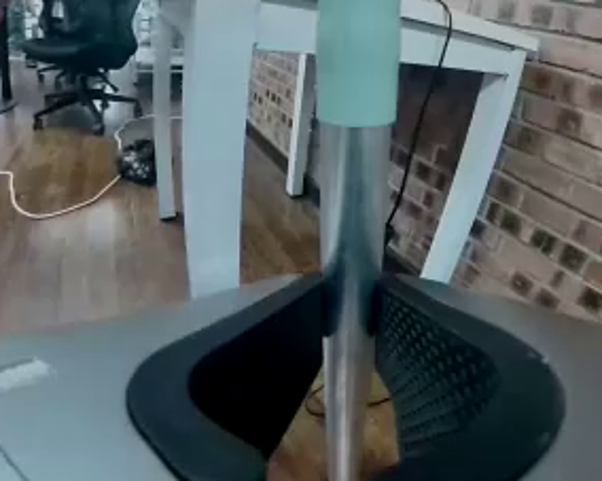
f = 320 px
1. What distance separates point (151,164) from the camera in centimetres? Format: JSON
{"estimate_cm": 129.3}
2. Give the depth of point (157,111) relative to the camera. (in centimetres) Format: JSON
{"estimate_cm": 89.6}
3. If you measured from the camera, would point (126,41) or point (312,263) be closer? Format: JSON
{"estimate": "point (312,263)"}
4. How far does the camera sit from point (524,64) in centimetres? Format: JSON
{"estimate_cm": 46.2}
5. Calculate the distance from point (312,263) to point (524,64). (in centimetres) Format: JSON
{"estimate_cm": 80.7}
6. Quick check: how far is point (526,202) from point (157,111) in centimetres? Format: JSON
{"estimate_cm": 101.2}
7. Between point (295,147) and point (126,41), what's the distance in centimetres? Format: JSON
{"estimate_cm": 128.6}
